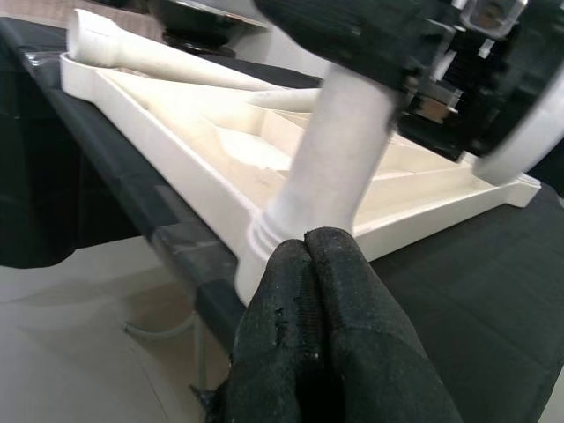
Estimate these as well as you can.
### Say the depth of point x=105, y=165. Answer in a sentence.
Point x=105, y=165 appears at a camera distance of 28.6 centimetres.

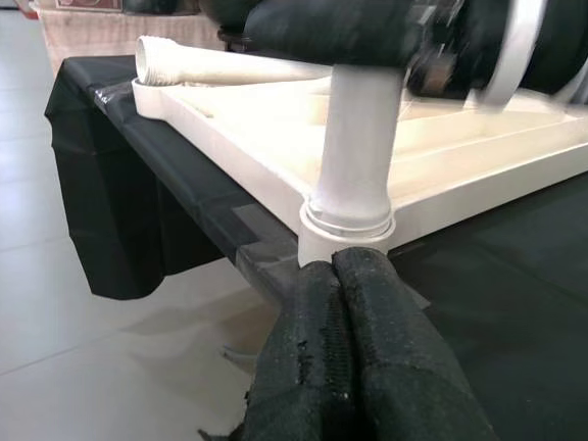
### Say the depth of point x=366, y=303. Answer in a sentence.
Point x=366, y=303 appears at a camera distance of 7.0 centimetres.

